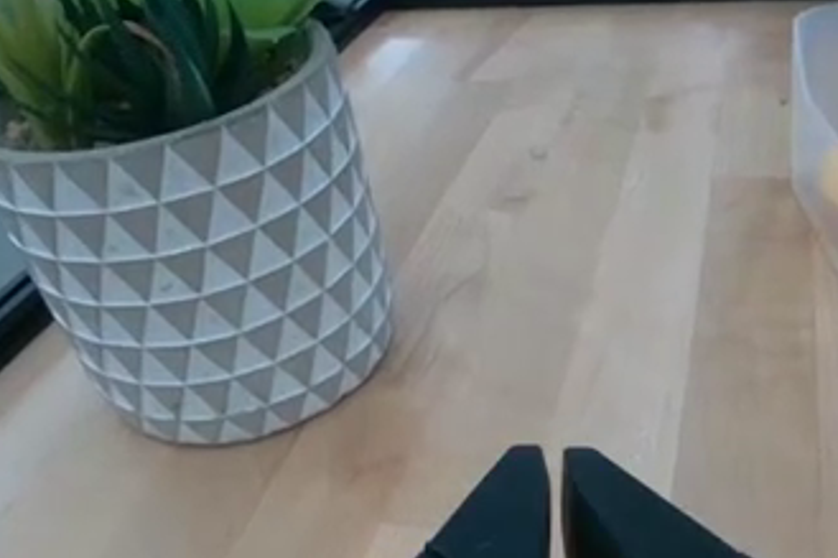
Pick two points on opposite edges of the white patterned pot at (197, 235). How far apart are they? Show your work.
Physical size ≈ 12.2 cm
Opposite edges: (40, 286), (373, 212)
Apparent size = √((373 − 40)² + (286 − 212)²) = 341 px
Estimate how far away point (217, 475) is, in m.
0.32
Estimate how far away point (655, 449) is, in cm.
29.9
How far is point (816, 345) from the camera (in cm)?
33.1
